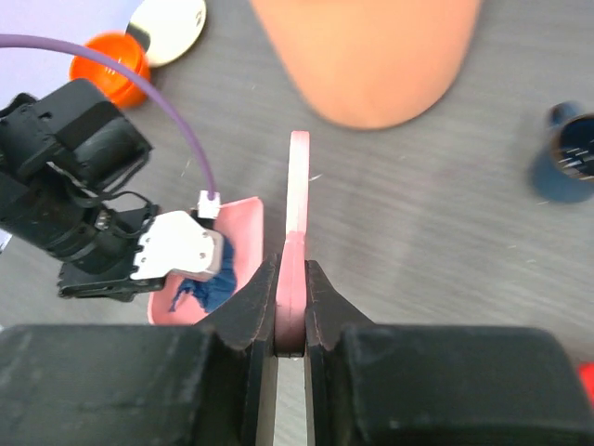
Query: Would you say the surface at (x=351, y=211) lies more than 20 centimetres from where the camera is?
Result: Yes.
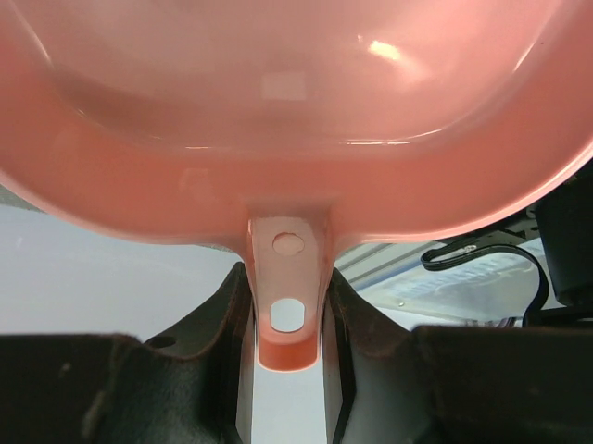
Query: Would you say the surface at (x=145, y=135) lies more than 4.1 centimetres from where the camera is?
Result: Yes.
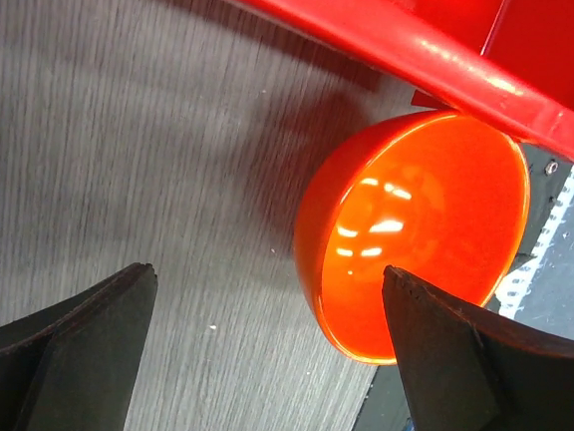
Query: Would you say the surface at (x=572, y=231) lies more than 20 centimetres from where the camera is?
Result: Yes.
